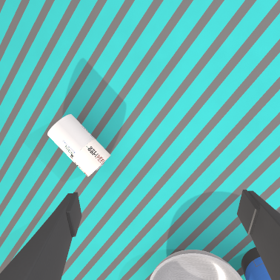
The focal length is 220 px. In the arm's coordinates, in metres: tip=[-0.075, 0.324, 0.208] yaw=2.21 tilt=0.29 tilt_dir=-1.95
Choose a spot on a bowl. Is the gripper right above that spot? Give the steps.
Bowl: at (194, 269)
Where the gripper would land: (166, 148)
Offset right in the image ≈ 0.035 m
Offset up in the image ≈ -0.146 m
Image right, in the arm's axes = (cos(yaw), sin(yaw)) = (cos(2.21), sin(2.21)) = (-0.597, 0.803)
Image up, in the arm's axes = (-sin(yaw), cos(yaw)) = (-0.803, -0.597)
Move = offset right × image right + offset up × image up = 0.035 × (-0.597, 0.803) + (-0.146) × (-0.803, -0.597) = (0.096, 0.115) m
New position = tip + move = (-0.075, 0.324) + (0.096, 0.115) = (0.021, 0.439) m
Distance to move = √(0.096² + 0.115²) = 0.150 m
Lined up (within 0.02 m)? 0.150 ≥ 0.02, so no
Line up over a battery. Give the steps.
Battery: at (78, 144)
Where the gripper would land: (166, 148)
Offset right in the image ≈ -0.086 m
Offset up in the image ≈ 0.010 m
Image right, in the arm's axes = (cos(yaw), sin(yaw)) = (cos(2.21), sin(2.21)) = (-0.597, 0.803)
Image up, in the arm's axes = (-sin(yaw), cos(yaw)) = (-0.803, -0.597)
Move = offset right × image right + offset up × image up = -0.086 × (-0.597, 0.803) + 0.010 × (-0.803, -0.597) = (0.043, -0.075) m
New position = tip + move = (-0.075, 0.324) + (0.043, -0.075) = (-0.032, 0.249) m
Distance to move = √(0.043² + (-0.075)²) = 0.086 m
Already lined up (within 0.02 m)? 0.086 ≥ 0.02, so no
